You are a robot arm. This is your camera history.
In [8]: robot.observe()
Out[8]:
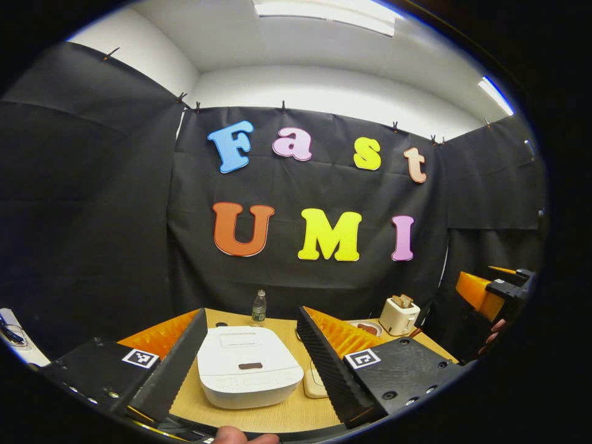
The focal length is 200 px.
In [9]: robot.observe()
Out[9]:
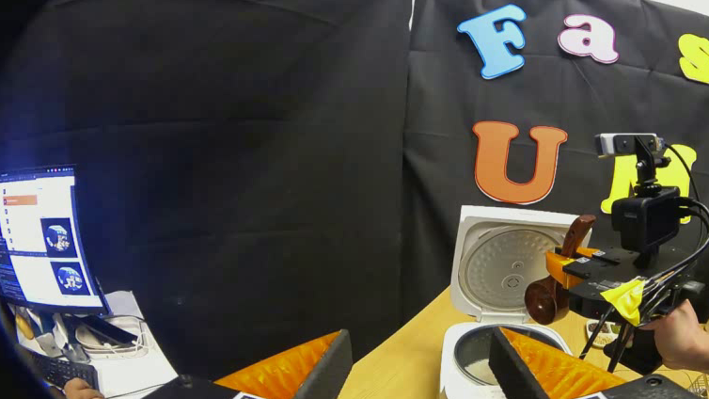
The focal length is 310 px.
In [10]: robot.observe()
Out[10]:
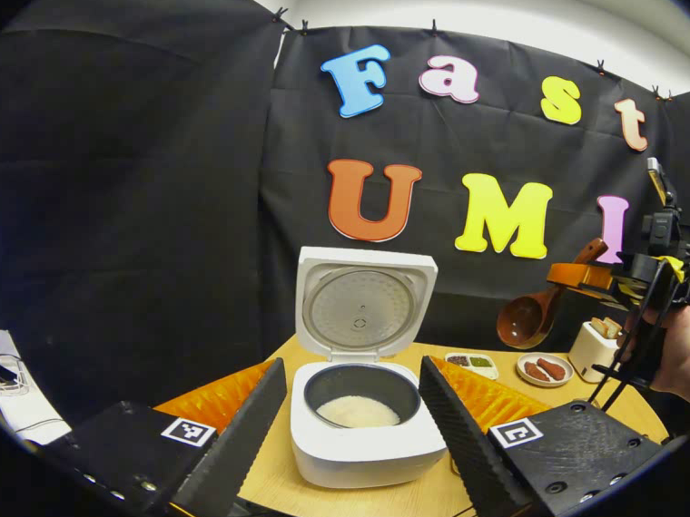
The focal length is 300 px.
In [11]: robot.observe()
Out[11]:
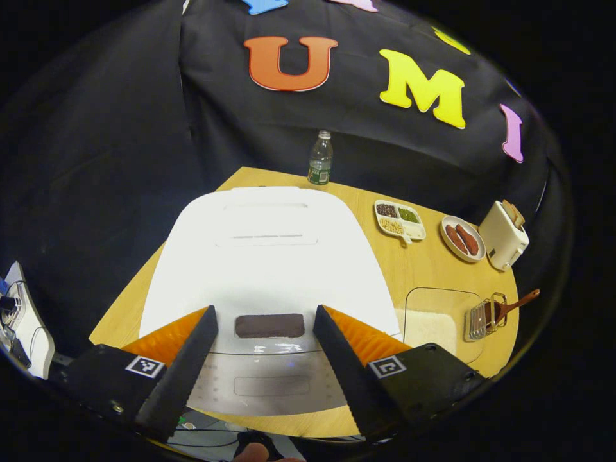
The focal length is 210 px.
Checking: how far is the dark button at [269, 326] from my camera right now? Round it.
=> about 15 cm
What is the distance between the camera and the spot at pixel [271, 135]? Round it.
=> about 61 cm
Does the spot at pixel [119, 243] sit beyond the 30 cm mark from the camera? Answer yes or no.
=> yes
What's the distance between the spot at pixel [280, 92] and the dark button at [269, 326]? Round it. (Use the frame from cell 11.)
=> about 69 cm
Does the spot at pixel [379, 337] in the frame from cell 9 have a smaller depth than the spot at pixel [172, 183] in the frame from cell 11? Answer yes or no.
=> no
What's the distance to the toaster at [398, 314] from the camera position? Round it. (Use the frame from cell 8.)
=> about 67 cm
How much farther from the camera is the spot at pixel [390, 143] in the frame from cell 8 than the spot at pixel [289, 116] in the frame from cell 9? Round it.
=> 23 cm
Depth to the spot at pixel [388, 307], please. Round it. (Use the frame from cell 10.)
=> about 48 cm
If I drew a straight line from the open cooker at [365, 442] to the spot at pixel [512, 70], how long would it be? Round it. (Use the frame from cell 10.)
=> about 123 cm
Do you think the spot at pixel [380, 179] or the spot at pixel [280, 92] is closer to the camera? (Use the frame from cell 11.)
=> the spot at pixel [280, 92]
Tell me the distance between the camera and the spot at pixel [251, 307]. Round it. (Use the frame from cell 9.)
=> about 76 cm
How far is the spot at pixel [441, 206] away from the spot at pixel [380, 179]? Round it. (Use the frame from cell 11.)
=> about 30 cm
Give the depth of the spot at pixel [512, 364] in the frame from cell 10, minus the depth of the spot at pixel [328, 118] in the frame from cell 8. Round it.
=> -34 cm
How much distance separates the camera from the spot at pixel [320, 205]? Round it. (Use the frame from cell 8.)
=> about 98 cm
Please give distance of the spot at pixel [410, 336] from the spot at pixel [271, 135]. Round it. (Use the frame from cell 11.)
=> about 72 cm
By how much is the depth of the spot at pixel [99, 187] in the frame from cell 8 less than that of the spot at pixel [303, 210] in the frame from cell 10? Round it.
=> 50 cm
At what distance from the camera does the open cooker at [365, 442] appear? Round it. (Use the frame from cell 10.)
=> about 28 cm
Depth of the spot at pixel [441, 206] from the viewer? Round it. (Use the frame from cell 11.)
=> about 70 cm
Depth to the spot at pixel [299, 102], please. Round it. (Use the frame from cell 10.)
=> about 88 cm
